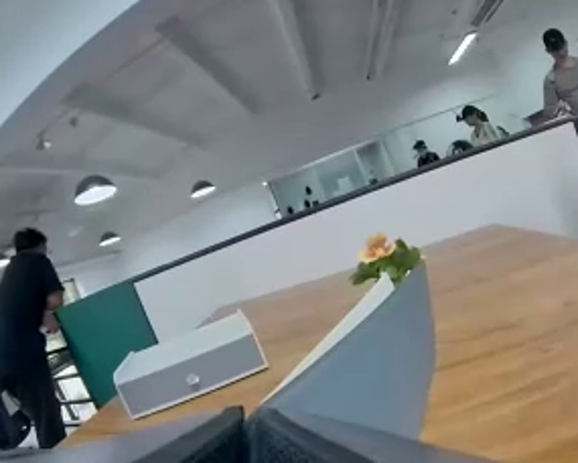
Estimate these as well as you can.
<question>Can you tell how far the spot at pixel (220, 76) is from the camera?</question>
<answer>4.23 m.</answer>
<question>Can you tell how far the spot at pixel (177, 311) is from the camera?</question>
<answer>1.18 m.</answer>
<question>Can you tell how far the spot at pixel (224, 200) is from the camera?</question>
<answer>5.92 m.</answer>
